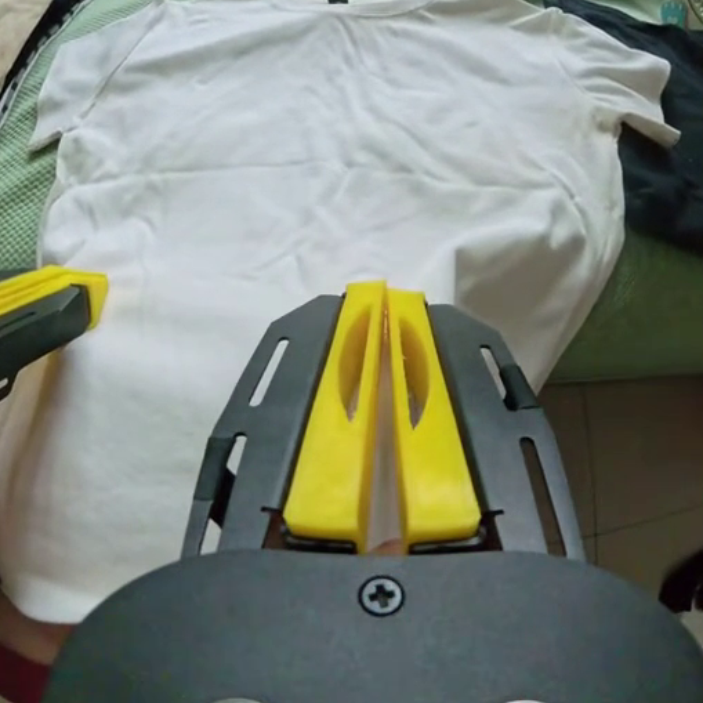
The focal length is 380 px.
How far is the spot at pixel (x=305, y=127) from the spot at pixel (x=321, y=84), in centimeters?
About 5.7 cm apart.
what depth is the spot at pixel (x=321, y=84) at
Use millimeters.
Approximately 274 mm.
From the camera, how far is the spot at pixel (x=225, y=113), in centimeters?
Roughly 26.7 cm.
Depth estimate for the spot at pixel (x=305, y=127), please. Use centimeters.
The camera is 25.9 cm from the spot at pixel (x=305, y=127).
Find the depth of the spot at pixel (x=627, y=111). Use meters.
Maybe 0.224 m.
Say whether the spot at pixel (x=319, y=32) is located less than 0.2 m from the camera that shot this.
no
